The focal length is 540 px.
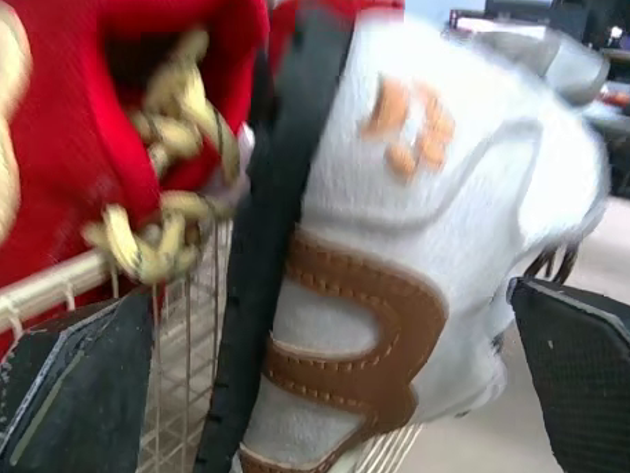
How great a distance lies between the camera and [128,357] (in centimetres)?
8.3

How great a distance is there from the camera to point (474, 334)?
103 millimetres

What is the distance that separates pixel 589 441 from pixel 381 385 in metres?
0.035

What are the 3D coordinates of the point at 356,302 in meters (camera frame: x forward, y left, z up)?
(0.093, -0.007, -0.011)

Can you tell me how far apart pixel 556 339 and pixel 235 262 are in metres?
0.055

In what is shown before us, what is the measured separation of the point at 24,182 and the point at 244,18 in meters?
0.057

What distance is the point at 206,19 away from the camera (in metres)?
0.111

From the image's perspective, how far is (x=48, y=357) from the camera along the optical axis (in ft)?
0.212

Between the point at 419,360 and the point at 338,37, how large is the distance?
5.7 centimetres

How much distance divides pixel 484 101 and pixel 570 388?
4.9 cm

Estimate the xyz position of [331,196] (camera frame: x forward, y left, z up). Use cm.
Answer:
(8.8, -0.2, 0.7)

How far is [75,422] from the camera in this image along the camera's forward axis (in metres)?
0.062

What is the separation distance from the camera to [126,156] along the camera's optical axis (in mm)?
101

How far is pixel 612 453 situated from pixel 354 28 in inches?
2.91

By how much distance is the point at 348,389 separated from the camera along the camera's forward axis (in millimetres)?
100

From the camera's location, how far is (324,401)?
0.101 meters

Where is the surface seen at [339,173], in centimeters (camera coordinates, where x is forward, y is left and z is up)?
(8.7, -0.4, 1.0)

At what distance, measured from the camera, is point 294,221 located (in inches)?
3.61
